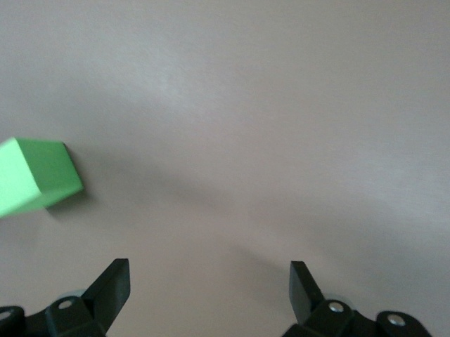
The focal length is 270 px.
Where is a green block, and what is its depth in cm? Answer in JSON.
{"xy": [38, 172], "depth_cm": 26.3}
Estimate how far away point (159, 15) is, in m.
0.287
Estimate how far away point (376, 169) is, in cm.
27.0
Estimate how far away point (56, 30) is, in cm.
30.3
